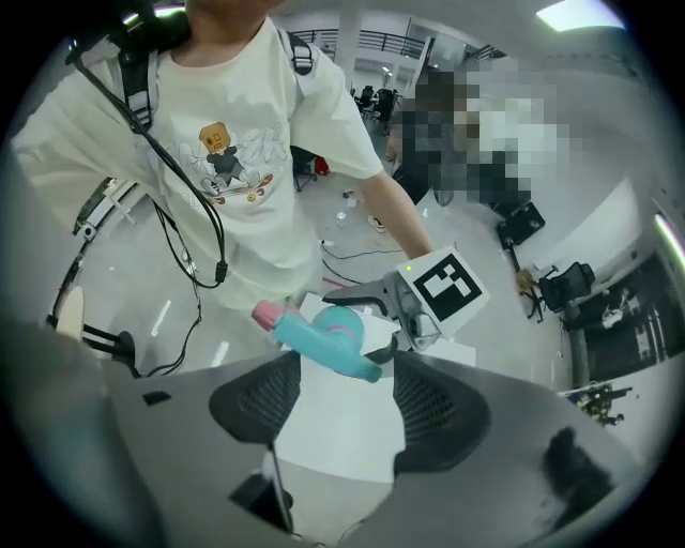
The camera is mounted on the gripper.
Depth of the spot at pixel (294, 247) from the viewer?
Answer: 0.388 m
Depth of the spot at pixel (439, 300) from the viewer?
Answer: 0.144 m
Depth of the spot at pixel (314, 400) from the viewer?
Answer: 0.450 m
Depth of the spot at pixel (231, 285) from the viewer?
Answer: 0.348 m
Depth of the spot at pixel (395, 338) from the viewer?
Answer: 0.178 m
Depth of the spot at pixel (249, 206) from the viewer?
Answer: 0.258 m
